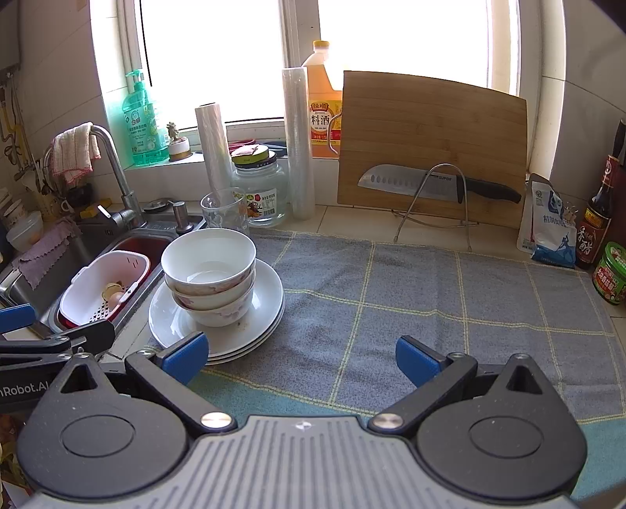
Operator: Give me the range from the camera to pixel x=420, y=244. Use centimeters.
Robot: 49.5 cm, roughly.
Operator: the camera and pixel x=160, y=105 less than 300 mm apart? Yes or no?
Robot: no
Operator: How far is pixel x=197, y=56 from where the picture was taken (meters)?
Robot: About 0.600 m.
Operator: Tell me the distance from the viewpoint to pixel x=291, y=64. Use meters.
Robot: Maybe 0.577 m.
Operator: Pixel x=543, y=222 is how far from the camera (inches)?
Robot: Looks like 16.4 in.
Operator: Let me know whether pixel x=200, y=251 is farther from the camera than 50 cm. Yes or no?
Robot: no
